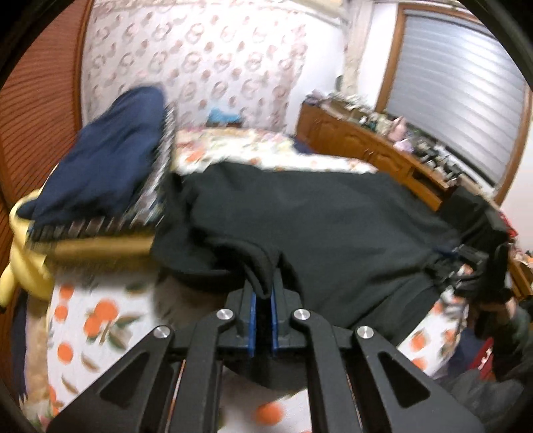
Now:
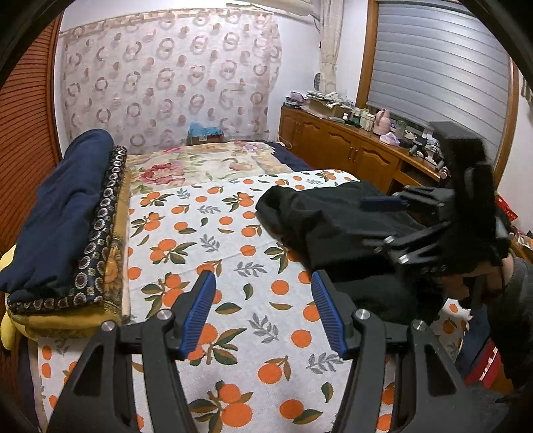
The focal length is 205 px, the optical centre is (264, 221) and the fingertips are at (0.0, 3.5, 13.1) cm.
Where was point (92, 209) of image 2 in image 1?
[151, 148]
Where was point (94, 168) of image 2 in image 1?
[154, 113]
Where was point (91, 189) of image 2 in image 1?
[152, 130]
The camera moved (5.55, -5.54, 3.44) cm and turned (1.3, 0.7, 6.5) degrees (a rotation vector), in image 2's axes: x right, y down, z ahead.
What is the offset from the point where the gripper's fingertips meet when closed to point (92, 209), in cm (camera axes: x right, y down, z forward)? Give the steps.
Match in image 1: (151, 148)
Lens distortion: too large to triangulate
Estimated depth ~ 17.6 cm
Right of the camera ~ -20.2 cm
Down from the camera ~ -1.4 cm
From the fingertips = (right, down, depth) - fingertips = (-20.2, -1.4, 17.6) - (0.0, 3.5, 13.1) = (-20.2, -4.9, 4.5) cm
Would the fingertips close on that exact spot? no
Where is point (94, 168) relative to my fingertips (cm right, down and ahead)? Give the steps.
Match in image 1: (154, 113)
Lens distortion: too large to triangulate
Estimated depth ~ 20.0 cm
Right of the camera ~ -23.4 cm
Down from the camera ~ -7.3 cm
From the fingertips = (right, down, depth) - fingertips = (-23.4, -7.3, 20.0) - (0.0, 3.5, 13.1) = (-23.4, -10.8, 6.9) cm
Would the fingertips close on that exact spot? no
